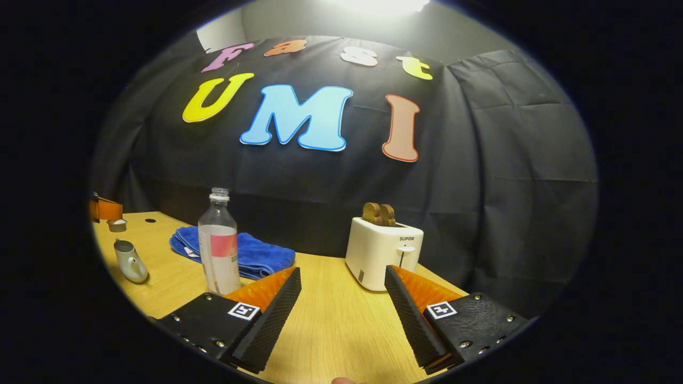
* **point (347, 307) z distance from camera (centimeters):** 24.8
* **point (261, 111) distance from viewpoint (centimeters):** 49.6
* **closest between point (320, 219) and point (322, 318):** point (322, 318)
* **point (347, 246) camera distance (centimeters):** 53.4
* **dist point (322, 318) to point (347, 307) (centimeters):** 6.0
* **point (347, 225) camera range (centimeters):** 53.3
